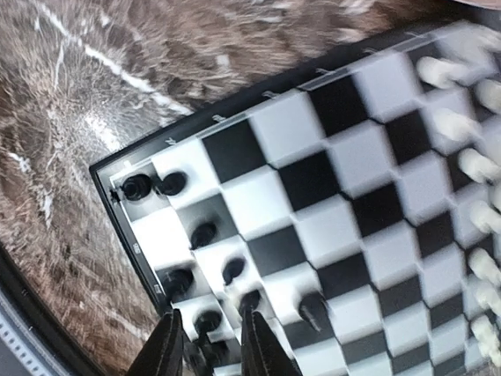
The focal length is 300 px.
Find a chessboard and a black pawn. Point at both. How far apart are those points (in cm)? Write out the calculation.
Chessboard: at (323, 198), depth ≈ 16.1 cm
Black pawn: at (137, 185), depth ≈ 17.6 cm
Gap across the image ≈ 10.7 cm
Depth gap = 17.6 − 16.1 = 1.5 cm
Straight-line distance = √(gap across the image² + depth gap²) = √(10.7² + 1.5²) = 10.8 cm
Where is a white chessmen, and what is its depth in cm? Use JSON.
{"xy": [439, 72], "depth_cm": 13.2}
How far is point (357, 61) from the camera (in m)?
0.15
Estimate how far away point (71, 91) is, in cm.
20.4
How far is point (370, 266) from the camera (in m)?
0.16
